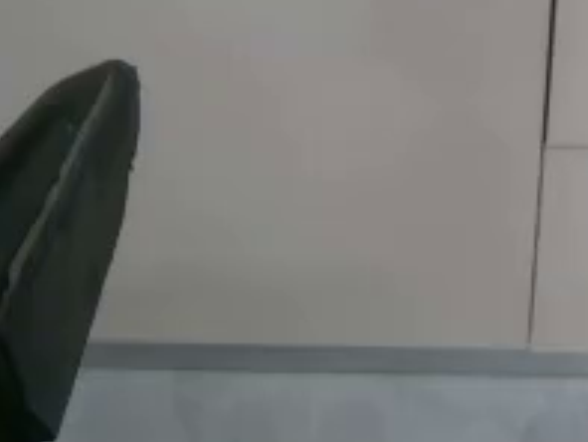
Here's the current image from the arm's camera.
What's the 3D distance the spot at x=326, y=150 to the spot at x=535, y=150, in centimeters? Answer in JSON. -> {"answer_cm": 14.1}
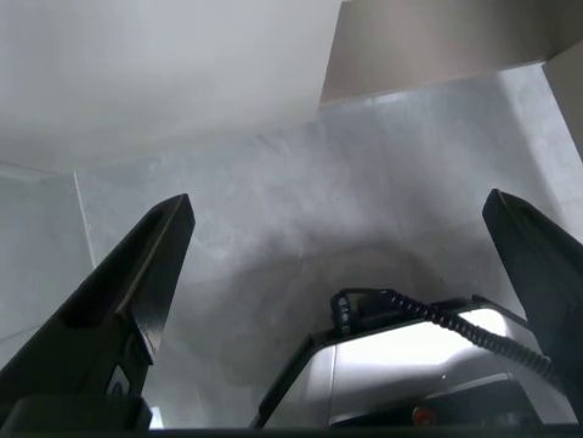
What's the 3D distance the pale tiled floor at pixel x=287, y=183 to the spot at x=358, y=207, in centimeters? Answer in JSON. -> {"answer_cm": 14.0}
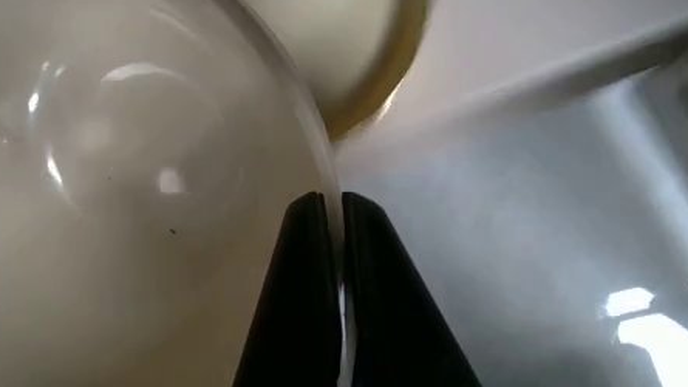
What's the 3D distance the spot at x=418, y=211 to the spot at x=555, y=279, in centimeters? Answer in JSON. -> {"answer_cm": 18.3}
